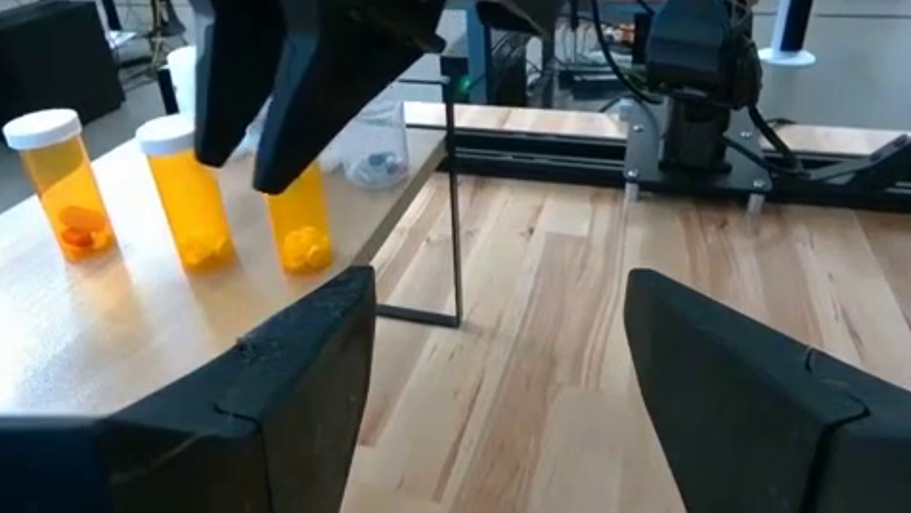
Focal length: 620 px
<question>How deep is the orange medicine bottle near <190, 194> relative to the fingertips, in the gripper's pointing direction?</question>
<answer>~0.128 meters.</answer>
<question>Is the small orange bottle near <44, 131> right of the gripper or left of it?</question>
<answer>Left.</answer>
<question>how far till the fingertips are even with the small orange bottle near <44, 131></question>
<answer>~0.139 meters.</answer>
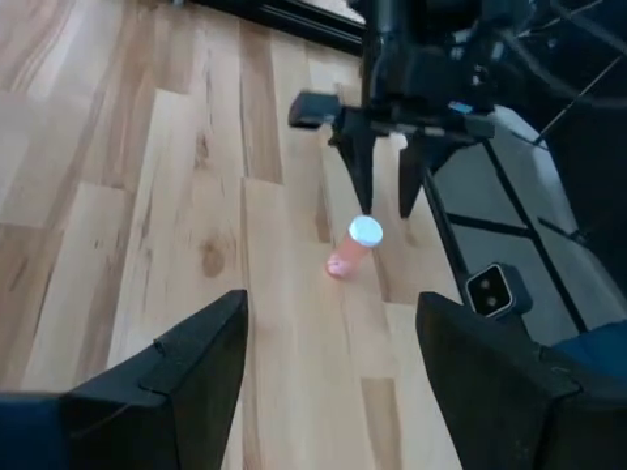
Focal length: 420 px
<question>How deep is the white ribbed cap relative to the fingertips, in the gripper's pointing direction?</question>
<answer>~0.226 meters.</answer>
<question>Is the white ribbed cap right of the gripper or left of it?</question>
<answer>Right.</answer>
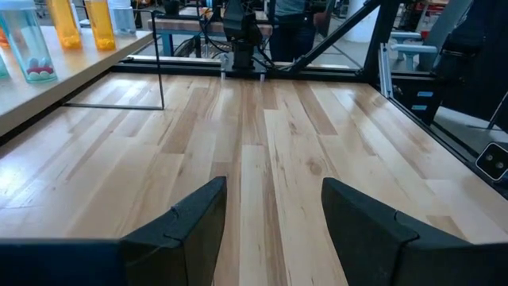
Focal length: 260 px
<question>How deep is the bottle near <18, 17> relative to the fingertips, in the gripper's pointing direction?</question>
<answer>~0.116 meters.</answer>
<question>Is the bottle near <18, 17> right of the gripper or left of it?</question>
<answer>Left.</answer>
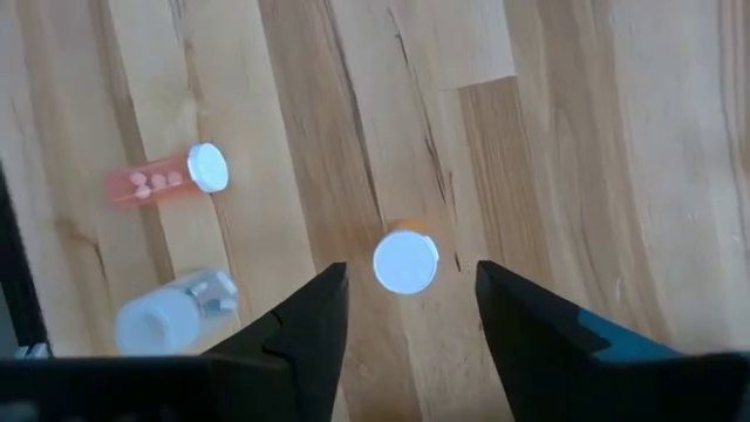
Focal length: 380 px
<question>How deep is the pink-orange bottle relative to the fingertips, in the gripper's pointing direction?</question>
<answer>~0.097 meters.</answer>
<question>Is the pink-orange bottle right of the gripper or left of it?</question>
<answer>Left.</answer>
